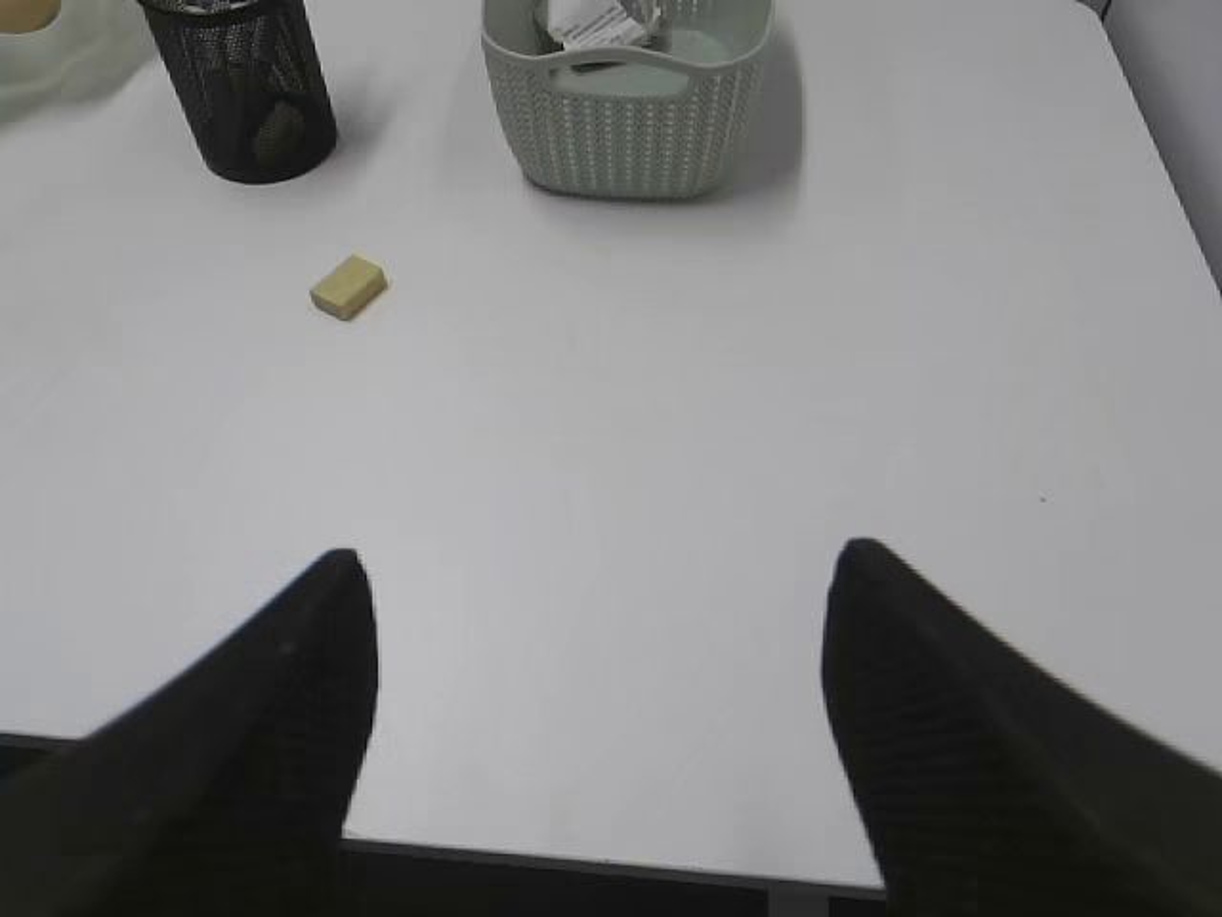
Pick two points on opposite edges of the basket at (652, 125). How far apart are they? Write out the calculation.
True size ≈ 13.2 cm
Edge pixels: (495, 99), (753, 99)
Size in pixels = 753 - 495 = 258 px
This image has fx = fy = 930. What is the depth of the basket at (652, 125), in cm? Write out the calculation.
Distance = focal length × true size / size in pixels = 930 × 13.2 / 258 = 47.6 cm
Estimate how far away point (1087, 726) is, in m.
0.078
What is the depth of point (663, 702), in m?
0.348
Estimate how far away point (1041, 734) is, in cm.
7.7
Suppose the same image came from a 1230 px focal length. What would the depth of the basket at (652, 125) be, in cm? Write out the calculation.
Distance = focal length × true size / size in pixels = 1230 × 13.2 / 258 = 62.9 cm
